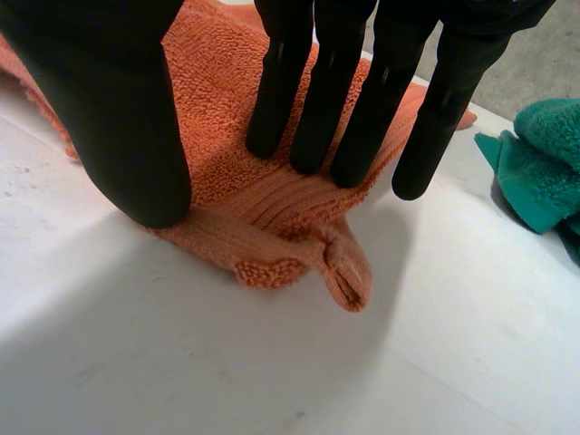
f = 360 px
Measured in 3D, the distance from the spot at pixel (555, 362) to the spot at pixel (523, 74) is 51 cm.
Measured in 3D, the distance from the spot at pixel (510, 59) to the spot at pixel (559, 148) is 40 cm.
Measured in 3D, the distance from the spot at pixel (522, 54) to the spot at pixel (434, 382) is 56 cm.
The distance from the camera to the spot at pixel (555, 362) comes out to 13 cm.
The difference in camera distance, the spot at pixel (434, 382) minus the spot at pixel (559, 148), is -8 cm.
